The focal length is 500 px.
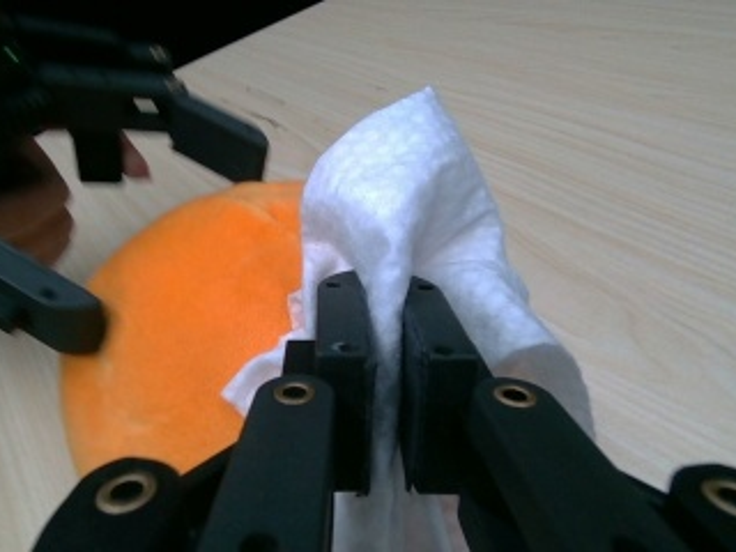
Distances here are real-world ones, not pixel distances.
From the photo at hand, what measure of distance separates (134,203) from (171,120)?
167 mm

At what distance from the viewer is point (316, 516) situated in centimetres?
4.7

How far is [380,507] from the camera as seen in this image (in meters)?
0.083

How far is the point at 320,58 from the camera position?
453 millimetres

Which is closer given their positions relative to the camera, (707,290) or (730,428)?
(730,428)

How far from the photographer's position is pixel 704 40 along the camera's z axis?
0.366 m

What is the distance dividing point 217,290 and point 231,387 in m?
0.023

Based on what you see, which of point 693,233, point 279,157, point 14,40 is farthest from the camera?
point 279,157

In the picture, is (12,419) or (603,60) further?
(603,60)

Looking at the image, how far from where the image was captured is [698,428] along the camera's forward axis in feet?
0.571

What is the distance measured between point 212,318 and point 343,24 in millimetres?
486

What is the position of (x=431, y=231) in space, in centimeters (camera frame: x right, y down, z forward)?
(1.4, -1.0, 11.1)

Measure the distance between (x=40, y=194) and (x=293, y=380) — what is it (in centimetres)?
16.4

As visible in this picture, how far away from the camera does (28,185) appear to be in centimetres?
17.5

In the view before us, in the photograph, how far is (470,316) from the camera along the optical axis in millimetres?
106

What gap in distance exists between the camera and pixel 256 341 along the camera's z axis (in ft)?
0.324

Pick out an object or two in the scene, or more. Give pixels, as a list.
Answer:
- white wipe (412, 217)

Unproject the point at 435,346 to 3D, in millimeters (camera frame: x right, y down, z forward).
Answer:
(10, 10, 75)
